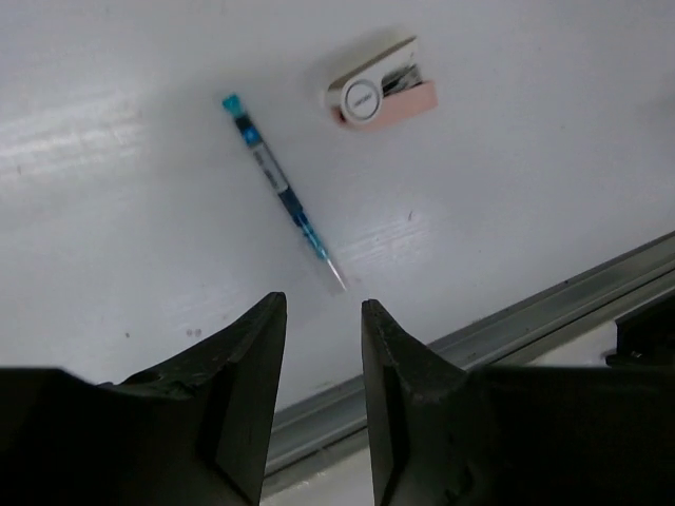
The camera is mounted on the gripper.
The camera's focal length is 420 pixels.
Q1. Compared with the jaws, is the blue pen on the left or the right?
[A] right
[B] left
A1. B

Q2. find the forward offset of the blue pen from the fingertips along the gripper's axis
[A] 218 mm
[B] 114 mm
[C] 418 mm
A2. B

